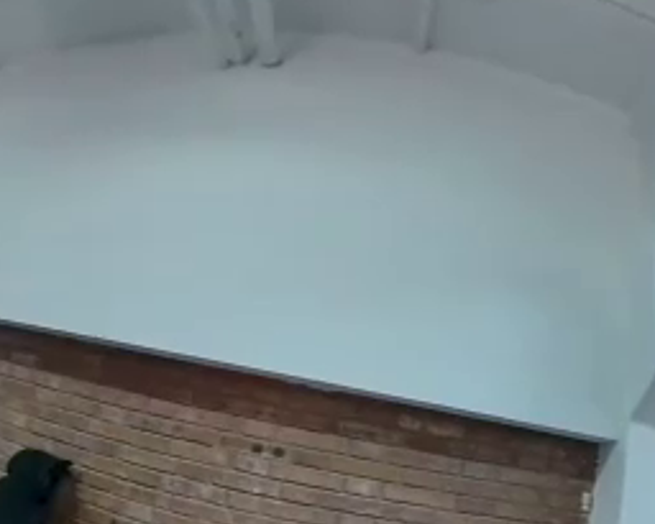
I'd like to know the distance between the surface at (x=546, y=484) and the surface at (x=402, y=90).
Just about 169.9 cm.
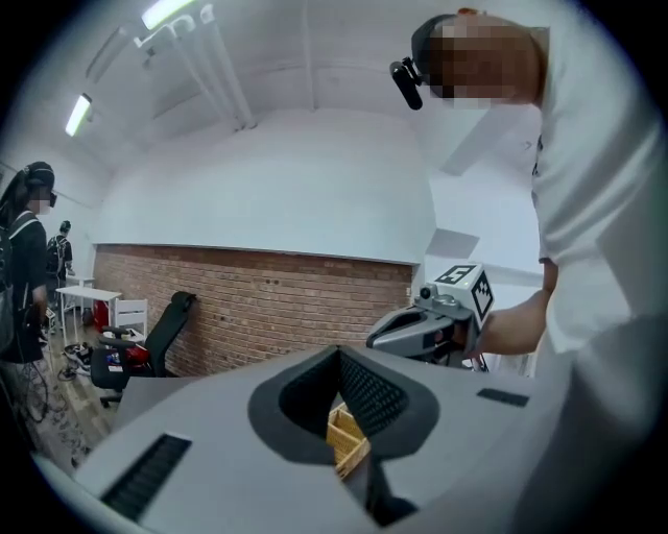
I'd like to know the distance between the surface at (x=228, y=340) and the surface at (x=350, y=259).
Just about 122.5 cm.
